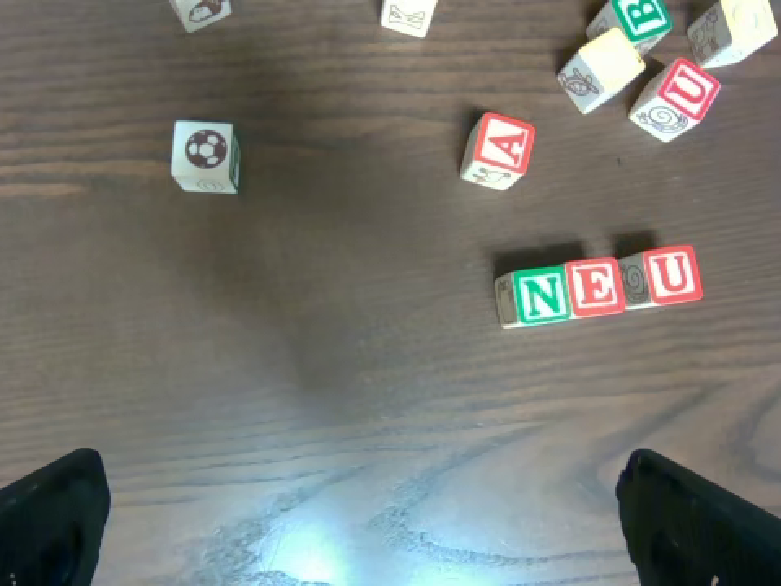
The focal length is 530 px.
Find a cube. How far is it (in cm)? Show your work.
Position in the image: (204, 163)
Endpoints: (204, 190), (208, 122)
Span in pixels = sqrt((208 - 204)**2 + (190 - 122)**2) = 68 px
Actual span ~ 3.6 cm
Distance from the camera = focal length * actual span / span in pixels = 530 * 3.6 / 68 = 28.1 cm
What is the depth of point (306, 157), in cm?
30.9
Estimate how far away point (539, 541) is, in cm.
29.3
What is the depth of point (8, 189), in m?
0.294
